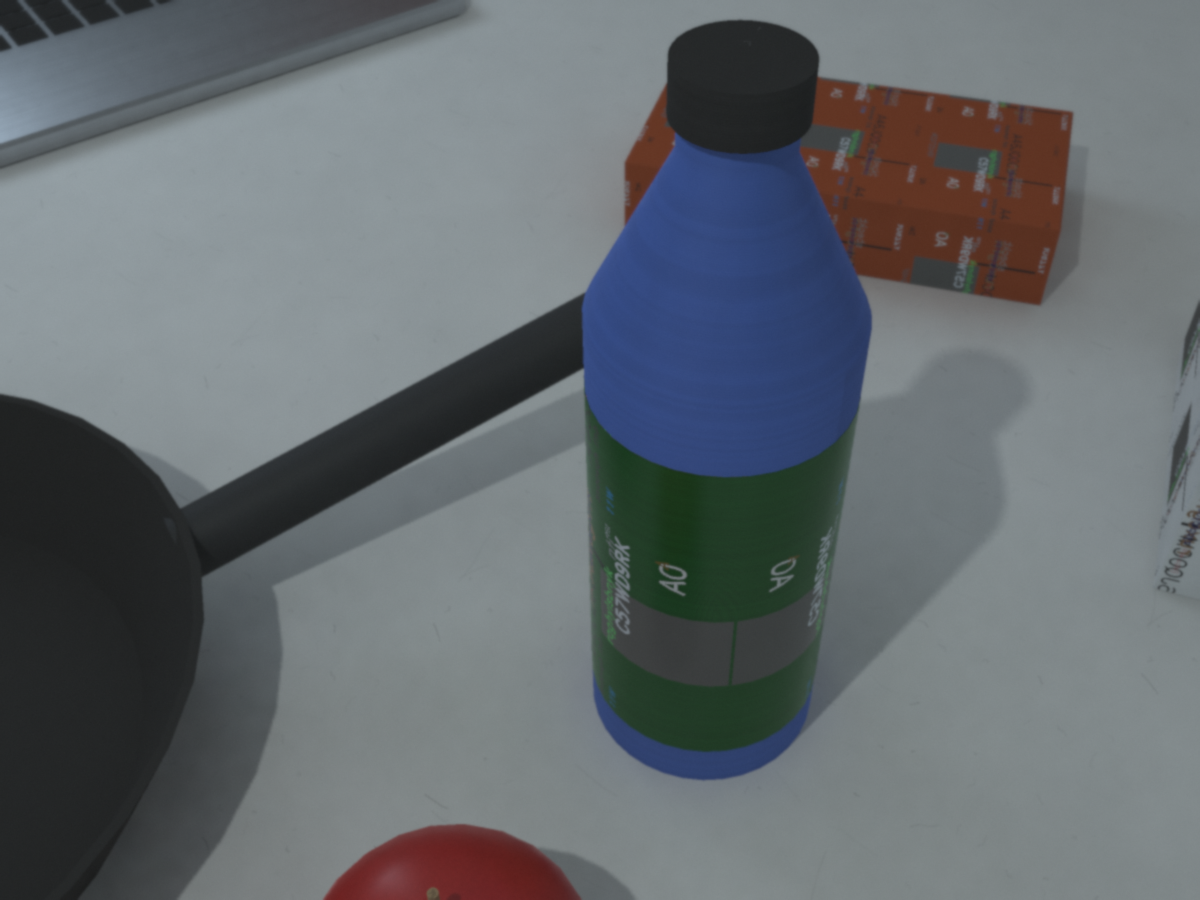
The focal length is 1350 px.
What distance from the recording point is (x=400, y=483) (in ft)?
1.572

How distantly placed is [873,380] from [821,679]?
14.3cm

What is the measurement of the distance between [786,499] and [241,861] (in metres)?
0.187

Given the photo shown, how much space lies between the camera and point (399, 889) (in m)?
0.300

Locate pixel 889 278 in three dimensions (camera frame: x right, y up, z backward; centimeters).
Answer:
(11.9, 7.1, -55.7)

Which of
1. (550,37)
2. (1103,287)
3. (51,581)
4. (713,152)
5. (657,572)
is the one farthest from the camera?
(550,37)

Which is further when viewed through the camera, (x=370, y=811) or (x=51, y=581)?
(x=51, y=581)

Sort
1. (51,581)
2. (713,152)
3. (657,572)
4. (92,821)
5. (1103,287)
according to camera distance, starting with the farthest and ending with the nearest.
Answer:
(1103,287), (51,581), (92,821), (657,572), (713,152)

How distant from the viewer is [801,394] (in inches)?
11.44

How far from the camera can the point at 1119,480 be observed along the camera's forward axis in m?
0.476

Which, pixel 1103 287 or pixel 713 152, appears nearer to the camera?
pixel 713 152

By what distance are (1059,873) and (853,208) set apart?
0.896 feet

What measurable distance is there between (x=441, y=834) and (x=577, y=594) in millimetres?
137

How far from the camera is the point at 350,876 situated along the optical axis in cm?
31.1

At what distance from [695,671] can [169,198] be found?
1.235 ft

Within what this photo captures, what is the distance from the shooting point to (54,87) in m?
0.657

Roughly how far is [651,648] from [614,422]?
0.247ft

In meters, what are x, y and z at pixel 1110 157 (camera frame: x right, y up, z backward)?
(0.235, 0.135, -0.622)

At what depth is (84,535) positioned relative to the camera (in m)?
0.443

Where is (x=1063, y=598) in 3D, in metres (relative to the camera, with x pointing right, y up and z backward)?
(0.150, -0.048, -0.438)

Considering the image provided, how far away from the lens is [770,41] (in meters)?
0.271

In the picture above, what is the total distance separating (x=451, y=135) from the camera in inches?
25.32
